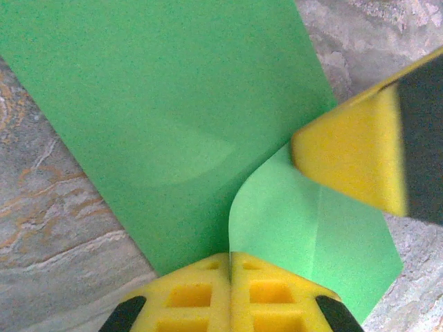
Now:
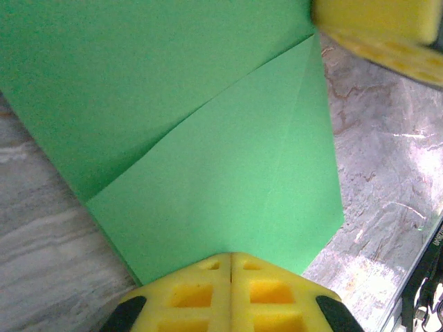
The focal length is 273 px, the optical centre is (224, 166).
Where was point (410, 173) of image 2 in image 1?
out of view
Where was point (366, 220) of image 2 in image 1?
[436, 267]
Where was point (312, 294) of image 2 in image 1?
on the gripper
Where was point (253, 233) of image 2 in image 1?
hidden
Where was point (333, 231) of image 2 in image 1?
[394, 279]
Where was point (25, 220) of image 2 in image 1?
[131, 278]
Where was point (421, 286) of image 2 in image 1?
out of view
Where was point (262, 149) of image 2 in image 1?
[302, 209]
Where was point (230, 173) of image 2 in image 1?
[276, 232]
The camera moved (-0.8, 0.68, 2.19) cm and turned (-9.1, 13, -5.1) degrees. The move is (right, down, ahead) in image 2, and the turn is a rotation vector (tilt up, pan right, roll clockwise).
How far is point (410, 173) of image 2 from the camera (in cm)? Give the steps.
In image 1: out of view, so can't triangulate
Depth by eye ≈ 20.6 cm
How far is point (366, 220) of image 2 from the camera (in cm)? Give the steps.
In image 1: (436, 267)
Lens distortion: small
Corrected for the turn = (436, 267) rotated by (9.1, -13, 5.1) degrees = (338, 223)
Parallax in x = 338 - 366 = -28 px
Pixels from centre = 338 - 224 = 114 px
Depth = (focal length × move right - pixels from centre × move ahead) / parallax = (273 × (-0.8) - 114 × 2.19) / (-28) = (-218.4 - 249.66) / (-28) = -468.06 / (-28) = 16.7 cm
